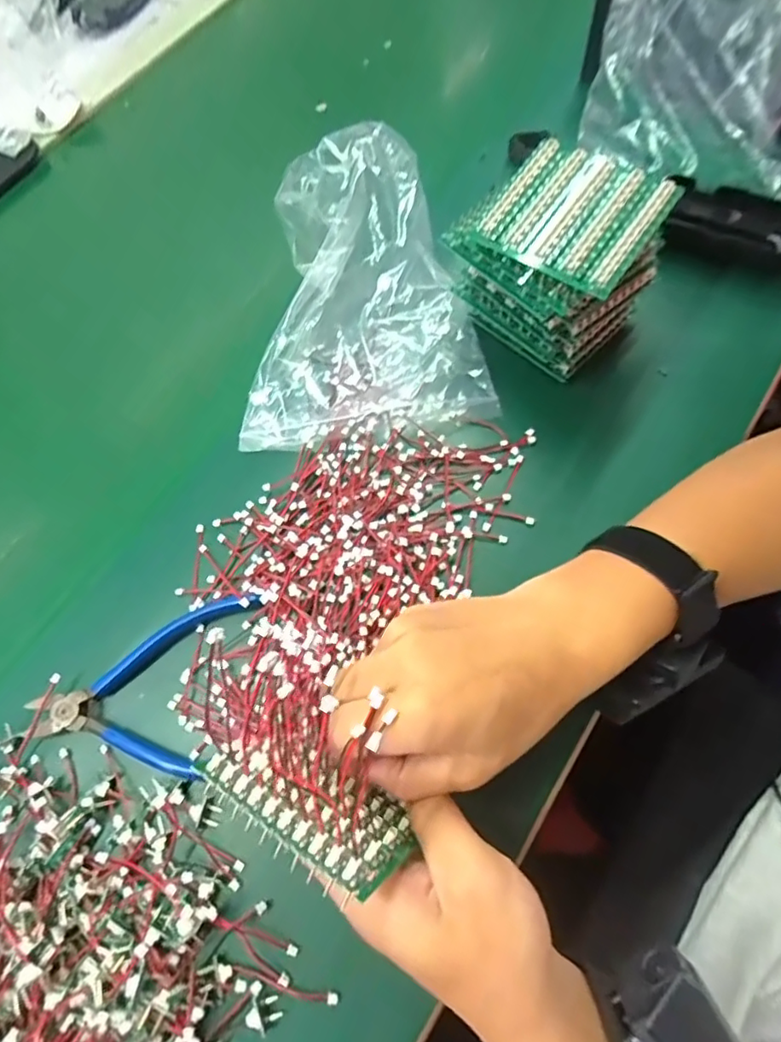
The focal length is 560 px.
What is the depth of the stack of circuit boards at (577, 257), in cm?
35.4
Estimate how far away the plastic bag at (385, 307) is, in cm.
39.1
